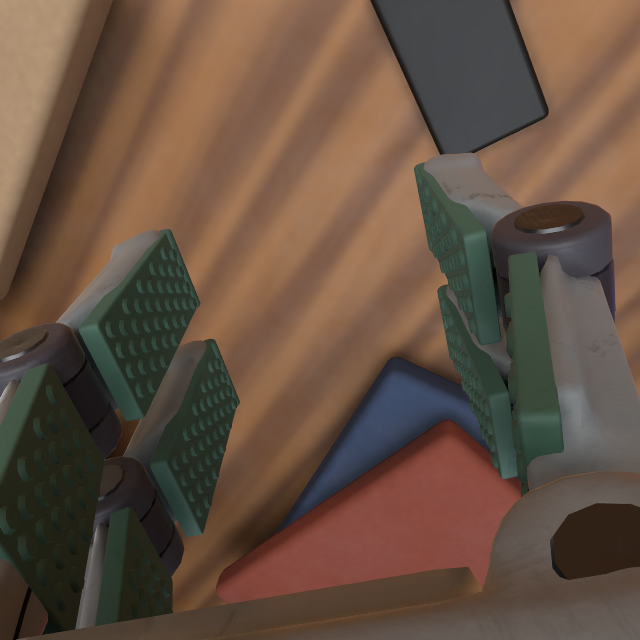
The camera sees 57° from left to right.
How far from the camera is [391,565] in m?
0.430

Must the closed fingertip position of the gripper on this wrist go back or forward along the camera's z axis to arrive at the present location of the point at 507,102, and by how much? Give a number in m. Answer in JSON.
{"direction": "forward", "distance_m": 0.183}

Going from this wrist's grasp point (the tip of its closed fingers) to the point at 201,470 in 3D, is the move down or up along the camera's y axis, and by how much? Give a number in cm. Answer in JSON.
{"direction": "down", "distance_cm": 3.0}

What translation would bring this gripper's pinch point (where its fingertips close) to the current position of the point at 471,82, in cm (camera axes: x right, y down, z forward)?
(8.0, -12.5, 18.0)

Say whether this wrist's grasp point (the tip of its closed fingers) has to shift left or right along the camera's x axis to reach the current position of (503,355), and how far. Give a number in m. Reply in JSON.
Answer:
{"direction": "right", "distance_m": 0.035}

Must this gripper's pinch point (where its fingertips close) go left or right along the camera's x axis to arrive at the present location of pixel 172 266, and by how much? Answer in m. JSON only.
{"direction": "left", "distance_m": 0.032}

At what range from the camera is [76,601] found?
71 millimetres

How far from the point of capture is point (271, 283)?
1.277 feet

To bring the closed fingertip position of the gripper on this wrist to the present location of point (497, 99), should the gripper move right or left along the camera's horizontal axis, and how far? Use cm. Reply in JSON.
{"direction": "right", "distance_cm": 9.4}

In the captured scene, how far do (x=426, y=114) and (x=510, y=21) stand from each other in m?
0.058

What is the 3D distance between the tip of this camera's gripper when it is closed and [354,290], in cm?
25.8

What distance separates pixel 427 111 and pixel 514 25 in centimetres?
5.7

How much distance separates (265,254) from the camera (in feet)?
1.245

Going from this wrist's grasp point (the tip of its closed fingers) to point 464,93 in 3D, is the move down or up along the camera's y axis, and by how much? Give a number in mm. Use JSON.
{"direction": "up", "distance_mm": 121}

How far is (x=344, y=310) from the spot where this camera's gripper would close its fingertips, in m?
0.264

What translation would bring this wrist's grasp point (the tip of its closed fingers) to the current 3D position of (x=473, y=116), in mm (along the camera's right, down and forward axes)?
(83, -110, 188)

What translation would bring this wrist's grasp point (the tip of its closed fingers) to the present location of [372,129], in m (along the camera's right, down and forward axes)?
(0.030, -0.109, 0.205)

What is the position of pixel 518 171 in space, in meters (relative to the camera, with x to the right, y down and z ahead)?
(0.113, -0.084, 0.336)

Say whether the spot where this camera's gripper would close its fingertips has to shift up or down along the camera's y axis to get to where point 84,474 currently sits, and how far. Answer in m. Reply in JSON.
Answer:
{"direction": "down", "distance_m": 0.021}

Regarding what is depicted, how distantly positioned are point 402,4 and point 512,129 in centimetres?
8.6
